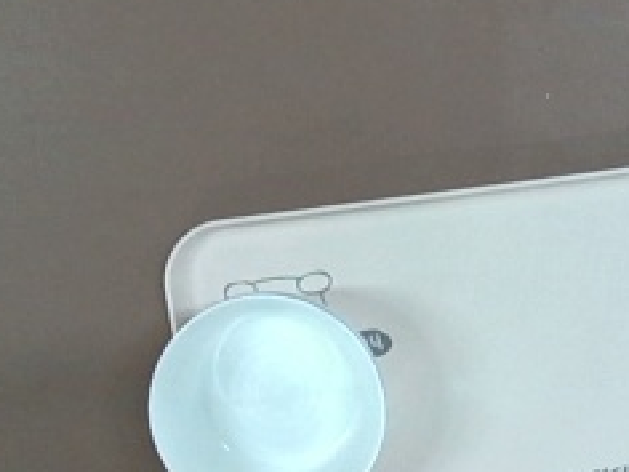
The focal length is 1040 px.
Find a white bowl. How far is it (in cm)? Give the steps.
Position in the image: (267, 388)
Edges: (150, 409), (385, 409)
Size in pixels = 385 - 150 = 235 px
Real size ≈ 12.1 cm
Depth = focal length · real size / size in pixels = 1040 · 12.1 / 235 = 53.5 cm
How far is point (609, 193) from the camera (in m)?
0.56
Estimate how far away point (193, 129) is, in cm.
55.7
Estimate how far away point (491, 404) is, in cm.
57.6
